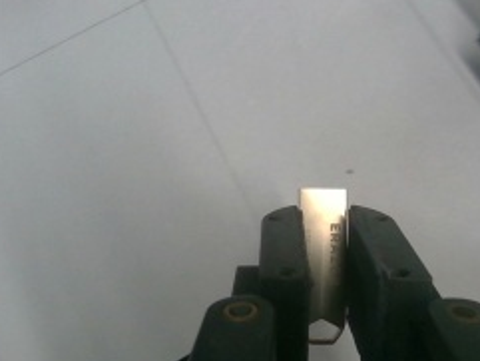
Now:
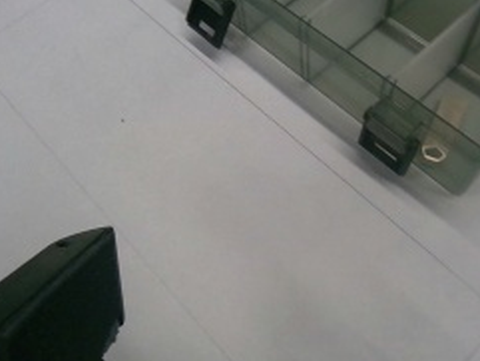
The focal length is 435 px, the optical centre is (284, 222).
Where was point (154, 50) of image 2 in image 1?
[409, 63]
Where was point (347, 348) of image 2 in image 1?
out of view
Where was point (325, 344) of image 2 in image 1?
out of view
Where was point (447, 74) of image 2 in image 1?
out of view
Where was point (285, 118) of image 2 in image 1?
out of view
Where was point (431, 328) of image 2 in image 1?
out of view
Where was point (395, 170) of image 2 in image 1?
out of view
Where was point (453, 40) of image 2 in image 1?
out of view
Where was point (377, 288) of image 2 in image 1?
out of view
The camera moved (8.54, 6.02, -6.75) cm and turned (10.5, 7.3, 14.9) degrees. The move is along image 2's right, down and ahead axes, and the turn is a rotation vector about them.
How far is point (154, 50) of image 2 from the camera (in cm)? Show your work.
In image 1: (409, 63)
Lens distortion: small
Corrected for the turn = (409, 63) rotated by (-10.5, -7.3, -14.9) degrees = (315, 133)
Disparity in x = 315 − 154 = 161 px
Pixels from centre = 315 − 284 = 31 px
Depth = (focal length × move right − pixels from centre × move ahead) ÷ disparity = (435 × 8.54 − 31 × (-6.75)) ÷ 161 = (3714.9 − (-209.25)) ÷ 161 = 3924.15 ÷ 161 = 24.4 cm
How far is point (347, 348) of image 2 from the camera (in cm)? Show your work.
In image 1: out of view, so can't triangulate
Depth by eye ≈ 17.6 cm
